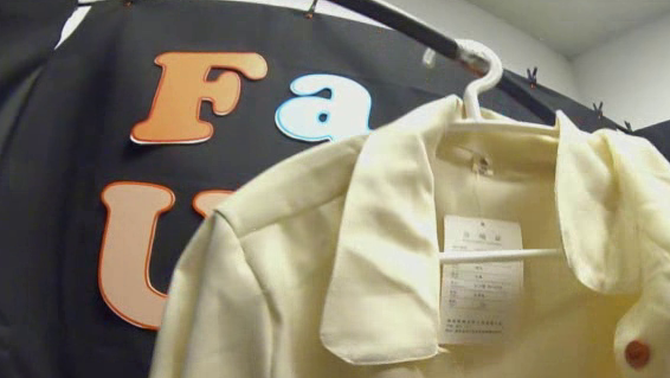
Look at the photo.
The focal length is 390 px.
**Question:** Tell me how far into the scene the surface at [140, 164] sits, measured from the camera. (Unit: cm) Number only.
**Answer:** 74.6

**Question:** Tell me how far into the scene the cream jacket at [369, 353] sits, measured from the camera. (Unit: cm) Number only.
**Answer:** 18.0

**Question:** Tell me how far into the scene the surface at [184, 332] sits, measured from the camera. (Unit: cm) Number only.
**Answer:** 22.8

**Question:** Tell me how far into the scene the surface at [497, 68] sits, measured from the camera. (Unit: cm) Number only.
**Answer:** 26.1

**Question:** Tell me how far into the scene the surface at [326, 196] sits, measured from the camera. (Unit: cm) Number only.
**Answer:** 25.1

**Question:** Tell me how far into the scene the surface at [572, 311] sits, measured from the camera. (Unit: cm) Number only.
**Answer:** 19.6

